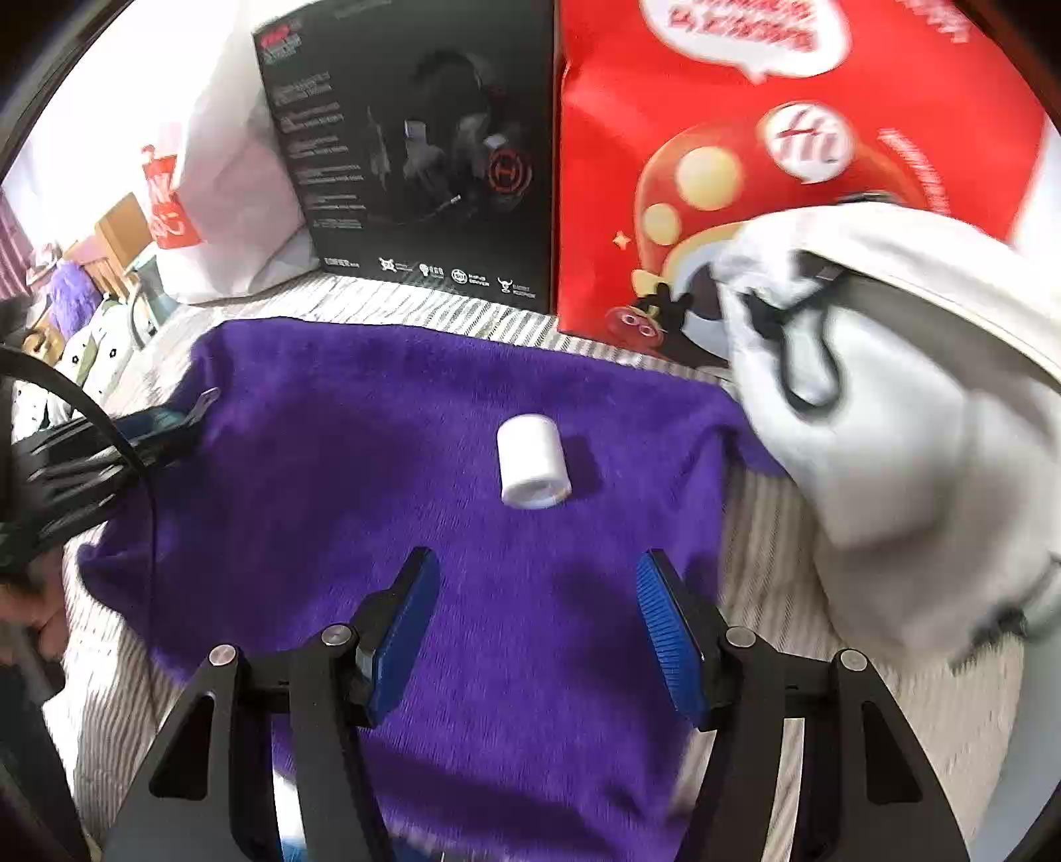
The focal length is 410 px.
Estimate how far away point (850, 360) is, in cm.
9.1
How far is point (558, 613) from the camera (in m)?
0.161
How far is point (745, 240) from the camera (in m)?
0.118
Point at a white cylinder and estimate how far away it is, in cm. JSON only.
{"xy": [535, 462], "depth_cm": 16.6}
